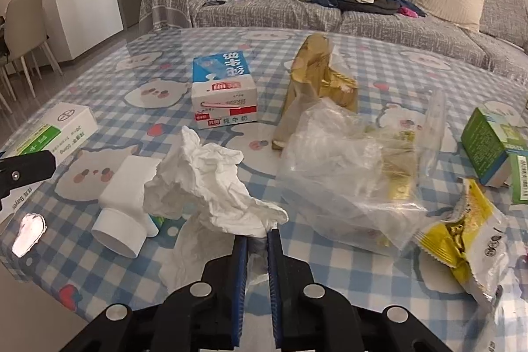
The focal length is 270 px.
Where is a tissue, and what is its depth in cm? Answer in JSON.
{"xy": [198, 174], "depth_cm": 10.9}
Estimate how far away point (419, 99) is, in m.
0.315
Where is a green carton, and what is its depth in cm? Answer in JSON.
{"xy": [489, 130], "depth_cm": 19.6}
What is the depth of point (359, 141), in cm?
15.4
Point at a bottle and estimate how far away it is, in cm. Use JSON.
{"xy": [123, 225], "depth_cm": 15.3}
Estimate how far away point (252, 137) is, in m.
0.263
